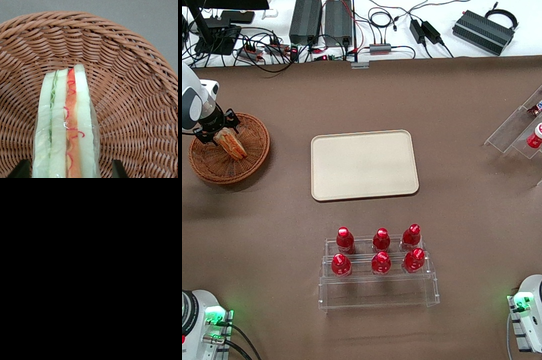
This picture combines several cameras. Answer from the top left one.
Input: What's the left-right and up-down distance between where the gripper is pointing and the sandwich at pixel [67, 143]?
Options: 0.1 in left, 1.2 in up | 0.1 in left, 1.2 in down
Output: 0.1 in left, 1.2 in up
